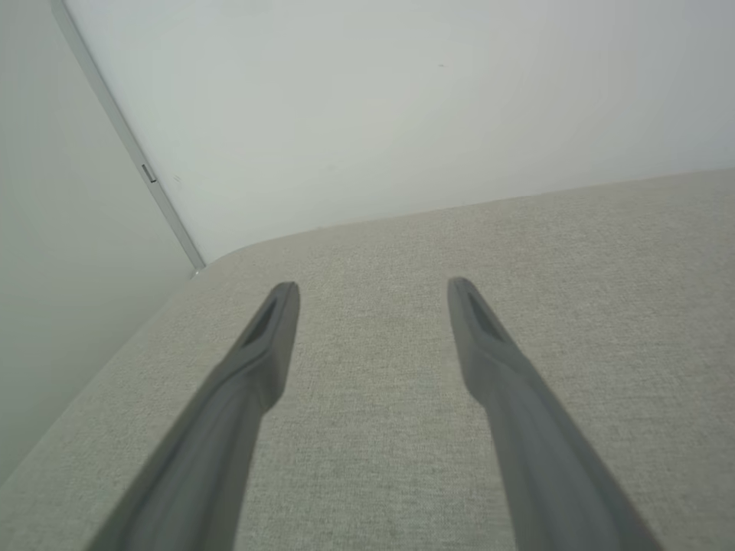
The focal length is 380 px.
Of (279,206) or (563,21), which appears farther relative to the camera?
(279,206)

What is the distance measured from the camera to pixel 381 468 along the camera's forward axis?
0.209 metres

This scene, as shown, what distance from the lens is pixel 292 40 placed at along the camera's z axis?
1.876 ft

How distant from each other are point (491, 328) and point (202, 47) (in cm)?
70.4

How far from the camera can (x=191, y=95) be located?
649mm

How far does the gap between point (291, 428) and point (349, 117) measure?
52.0 centimetres

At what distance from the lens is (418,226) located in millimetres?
454

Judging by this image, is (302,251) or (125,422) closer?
(125,422)

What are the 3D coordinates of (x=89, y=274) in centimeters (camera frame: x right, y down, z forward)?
(-43.5, -0.2, 61.1)

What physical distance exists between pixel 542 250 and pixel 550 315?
9.0cm

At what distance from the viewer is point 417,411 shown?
0.751 ft

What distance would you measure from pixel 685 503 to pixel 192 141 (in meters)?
0.791

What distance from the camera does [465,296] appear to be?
0.097m

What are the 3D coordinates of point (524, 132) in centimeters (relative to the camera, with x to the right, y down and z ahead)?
(25.0, -22.7, 57.6)

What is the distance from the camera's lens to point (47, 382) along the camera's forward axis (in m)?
0.540

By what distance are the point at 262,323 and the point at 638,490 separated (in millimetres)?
188

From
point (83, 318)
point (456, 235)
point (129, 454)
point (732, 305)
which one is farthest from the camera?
point (83, 318)

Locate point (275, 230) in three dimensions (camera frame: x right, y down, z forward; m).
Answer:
(-0.184, -0.091, 0.774)

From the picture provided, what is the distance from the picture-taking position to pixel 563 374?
0.220 meters

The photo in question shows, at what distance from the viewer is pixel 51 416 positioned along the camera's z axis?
0.538 meters

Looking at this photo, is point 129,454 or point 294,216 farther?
point 294,216

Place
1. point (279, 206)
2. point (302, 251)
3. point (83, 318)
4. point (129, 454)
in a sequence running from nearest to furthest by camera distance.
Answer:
point (129, 454), point (302, 251), point (83, 318), point (279, 206)

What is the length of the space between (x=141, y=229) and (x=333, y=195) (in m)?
0.357
